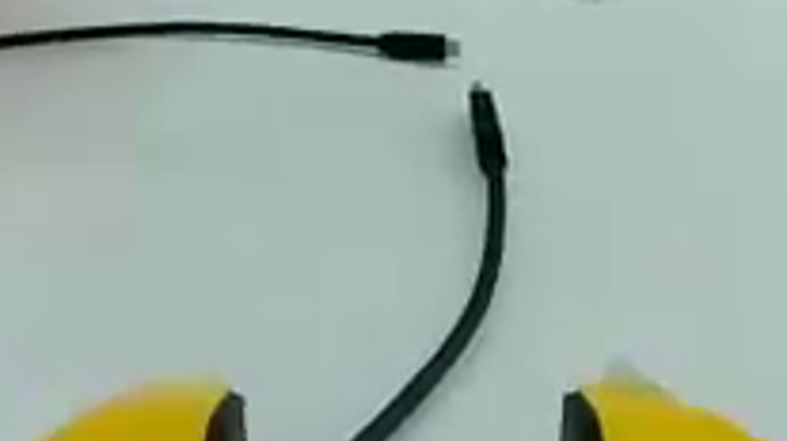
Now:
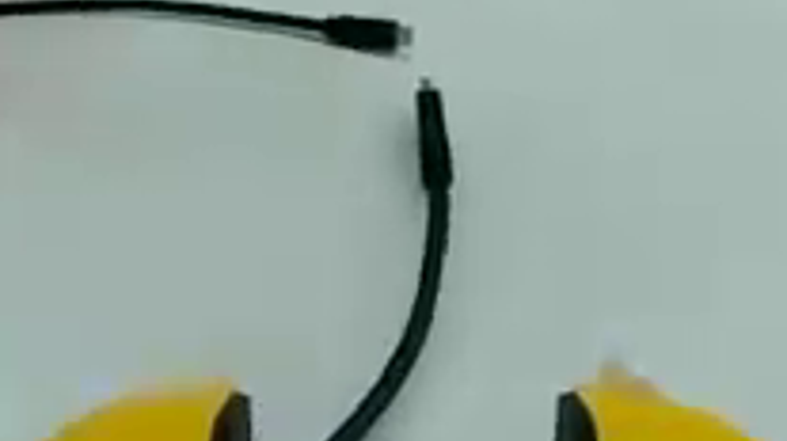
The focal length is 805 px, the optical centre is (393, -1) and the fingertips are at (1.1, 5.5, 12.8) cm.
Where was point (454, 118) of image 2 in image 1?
[503, 112]
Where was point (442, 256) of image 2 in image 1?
[501, 245]
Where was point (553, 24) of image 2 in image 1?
[585, 36]
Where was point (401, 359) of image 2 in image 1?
[444, 355]
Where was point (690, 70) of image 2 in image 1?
[713, 72]
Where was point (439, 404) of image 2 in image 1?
[466, 402]
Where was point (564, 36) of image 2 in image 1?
[596, 46]
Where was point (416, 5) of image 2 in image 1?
[459, 22]
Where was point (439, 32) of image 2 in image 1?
[481, 46]
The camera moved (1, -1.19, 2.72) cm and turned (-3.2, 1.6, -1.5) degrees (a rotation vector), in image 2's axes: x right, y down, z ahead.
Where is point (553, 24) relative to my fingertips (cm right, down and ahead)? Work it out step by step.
Match in image 1: (585, 36)
Lens distortion: small
Corrected for the turn = (585, 36) rotated by (3.2, -1.6, 1.5) degrees = (561, -4)
Parallax in y = -4 − 24 = -28 px
Pixels from centre = -4 − (-1) = -3 px
Depth = (focal length × move down − pixels from centre × move ahead) / parallax = (805 × (-1.19) − (-3) × 2.72) / (-28) = (-957.95 − (-8.16)) / (-28) = -949.79 / (-28) = 33.9 cm
Right of the camera = (x − centre x) × depth / focal length = (553 − 393) × 33.9 / 805 = 6.7 cm
Down from the camera = (y − centre y) × depth / focal length = (24 − (-1)) × 33.9 / 805 = 1.1 cm
From the fingertips = (right, down, depth) − fingertips = (6.7, 1.1, 33.9) − (1.1, 5.5, 12.8) = (5.6, -4.4, 21.1) cm
Would closing now pinch that exact spot? no
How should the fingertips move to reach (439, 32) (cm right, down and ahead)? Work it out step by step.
Match in image 1: (481, 46)
Lens distortion: small
Corrected for the turn = (481, 46) rotated by (3.2, -1.6, 1.5) degrees = (458, 3)
Parallax in y = 3 − 32 = -29 px
Pixels from centre = 3 − (-1) = 4 px
Depth = (focal length × move down − pixels from centre × move ahead) / parallax = (805 × (-1.19) − 4 × 2.72) / (-29) = (-957.95 − 10.88) / (-29) = -968.83 / (-29) = 33.4 cm
Right of the camera = (x − centre x) × depth / focal length = (439 − 393) × 33.4 / 805 = 1.9 cm
Down from the camera = (y − centre y) × depth / focal length = (32 − (-1)) × 33.4 / 805 = 1.4 cm
From the fingertips = (right, down, depth) − fingertips = (1.9, 1.4, 33.4) − (1.1, 5.5, 12.8) = (0.8, -4.1, 20.6) cm
Would closing now pinch that exact spot? no
